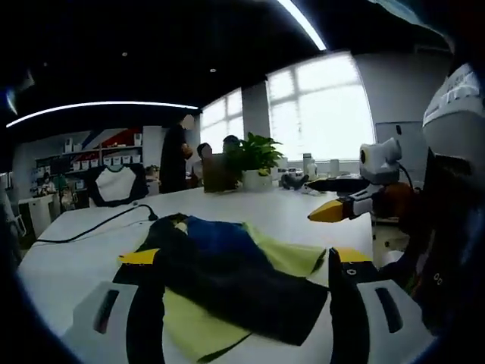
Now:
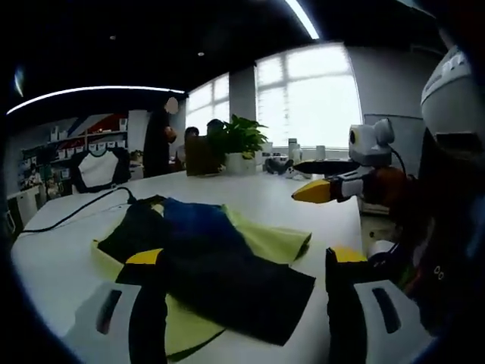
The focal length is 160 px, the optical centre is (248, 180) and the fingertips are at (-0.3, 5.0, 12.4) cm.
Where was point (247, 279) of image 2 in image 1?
[270, 290]
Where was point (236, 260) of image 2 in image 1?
[258, 275]
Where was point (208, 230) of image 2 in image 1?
[231, 247]
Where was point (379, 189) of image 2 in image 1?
[387, 205]
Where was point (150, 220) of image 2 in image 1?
[173, 237]
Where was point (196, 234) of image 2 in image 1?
[220, 251]
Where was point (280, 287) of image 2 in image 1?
[298, 297]
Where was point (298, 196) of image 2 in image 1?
[314, 217]
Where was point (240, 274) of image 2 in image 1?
[264, 286]
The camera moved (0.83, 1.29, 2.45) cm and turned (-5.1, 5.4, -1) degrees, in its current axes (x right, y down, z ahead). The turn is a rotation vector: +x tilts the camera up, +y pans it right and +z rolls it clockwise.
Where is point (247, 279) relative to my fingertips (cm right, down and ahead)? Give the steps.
In image 1: (270, 290)
Lens distortion: too large to triangulate
Depth by eye ≈ 14.1 cm
Right of the camera ≈ 0.0 cm
Down from the camera ≈ 10.1 cm
From the fingertips = (right, down, depth) - fingertips = (0.0, 10.1, 14.1) - (-0.3, 5.0, 12.4) = (0.3, 5.1, 1.7) cm
Between the fingers? no
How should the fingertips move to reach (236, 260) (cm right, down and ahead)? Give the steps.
In image 1: (258, 275)
Lens distortion: too large to triangulate
Depth by eye ≈ 17.0 cm
Right of the camera ≈ -1.4 cm
Down from the camera ≈ 9.4 cm
From the fingertips = (right, down, depth) - fingertips = (-1.4, 9.4, 17.0) - (-0.3, 5.0, 12.4) = (-1.1, 4.4, 4.6) cm
Between the fingers? no
